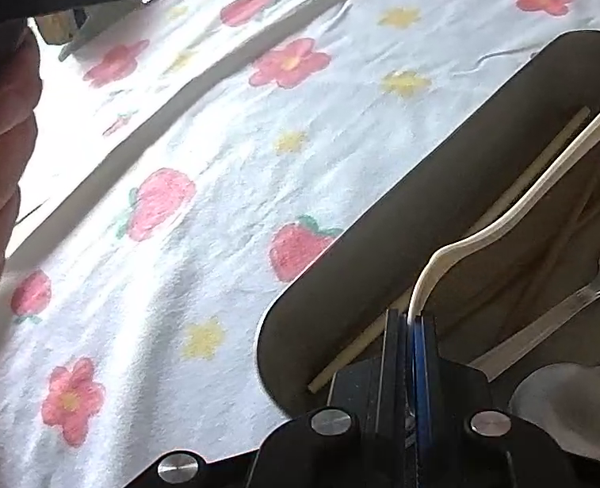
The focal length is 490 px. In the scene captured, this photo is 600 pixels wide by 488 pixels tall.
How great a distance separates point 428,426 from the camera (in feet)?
0.261

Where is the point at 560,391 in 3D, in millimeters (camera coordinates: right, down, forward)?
(88, 54, 147)

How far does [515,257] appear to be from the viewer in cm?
19.0

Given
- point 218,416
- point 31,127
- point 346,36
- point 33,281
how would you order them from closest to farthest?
point 31,127 → point 218,416 → point 33,281 → point 346,36

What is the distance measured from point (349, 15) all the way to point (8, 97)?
0.924 ft

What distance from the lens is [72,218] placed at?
28.9cm

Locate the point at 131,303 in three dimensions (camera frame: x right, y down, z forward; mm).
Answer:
(-88, 31, 240)

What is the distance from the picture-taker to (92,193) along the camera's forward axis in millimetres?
296

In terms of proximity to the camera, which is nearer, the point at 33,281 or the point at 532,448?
the point at 532,448

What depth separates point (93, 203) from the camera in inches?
11.43

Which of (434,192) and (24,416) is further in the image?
(24,416)

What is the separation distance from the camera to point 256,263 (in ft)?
0.755

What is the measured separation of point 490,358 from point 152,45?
0.362 metres

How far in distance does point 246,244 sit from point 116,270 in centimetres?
7.8

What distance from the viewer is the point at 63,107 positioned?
37.4 centimetres

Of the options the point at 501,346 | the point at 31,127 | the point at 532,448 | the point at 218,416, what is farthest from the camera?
the point at 218,416

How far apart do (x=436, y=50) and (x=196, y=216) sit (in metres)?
0.175

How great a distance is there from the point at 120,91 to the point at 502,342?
32.8 centimetres

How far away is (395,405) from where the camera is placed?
8.8 centimetres

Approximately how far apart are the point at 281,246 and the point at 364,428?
0.501 feet

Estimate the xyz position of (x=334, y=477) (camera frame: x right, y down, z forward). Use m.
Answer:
(0.004, 0.039, 0.075)

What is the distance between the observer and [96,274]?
257 mm
